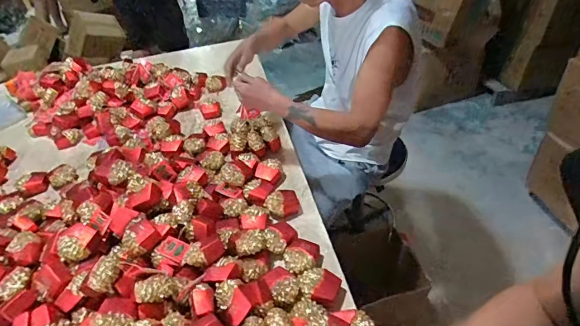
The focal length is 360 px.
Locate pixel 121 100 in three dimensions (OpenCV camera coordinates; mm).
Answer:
(-621, -232, 1343)

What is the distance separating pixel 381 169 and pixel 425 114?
1.262 m

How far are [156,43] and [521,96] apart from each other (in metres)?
2.324

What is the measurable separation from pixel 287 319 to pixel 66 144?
99.4cm

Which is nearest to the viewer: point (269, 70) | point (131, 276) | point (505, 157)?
point (131, 276)

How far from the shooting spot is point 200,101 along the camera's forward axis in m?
1.301

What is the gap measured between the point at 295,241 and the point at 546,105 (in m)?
1.995

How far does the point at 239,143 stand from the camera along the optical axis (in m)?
1.078

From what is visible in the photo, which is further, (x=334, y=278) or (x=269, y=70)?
(x=269, y=70)

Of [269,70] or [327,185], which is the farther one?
[269,70]

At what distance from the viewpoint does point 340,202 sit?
1.165m

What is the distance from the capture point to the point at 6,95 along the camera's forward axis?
57.87 inches

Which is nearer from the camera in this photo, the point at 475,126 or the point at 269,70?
the point at 475,126

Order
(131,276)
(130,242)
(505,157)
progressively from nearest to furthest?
(131,276)
(130,242)
(505,157)

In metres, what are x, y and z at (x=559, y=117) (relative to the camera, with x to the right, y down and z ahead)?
(0.997, -0.168, 1.347)

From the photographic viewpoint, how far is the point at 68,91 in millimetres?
1373

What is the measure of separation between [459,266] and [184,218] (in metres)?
1.487

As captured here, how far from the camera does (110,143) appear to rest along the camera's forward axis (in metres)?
1.180

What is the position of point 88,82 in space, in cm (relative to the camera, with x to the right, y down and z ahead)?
(-75.9, -30.1, 136.8)

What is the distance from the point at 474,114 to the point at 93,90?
1.985 m

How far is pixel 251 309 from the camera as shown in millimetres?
670

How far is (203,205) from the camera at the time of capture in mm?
886

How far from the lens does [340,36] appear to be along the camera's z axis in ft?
3.190
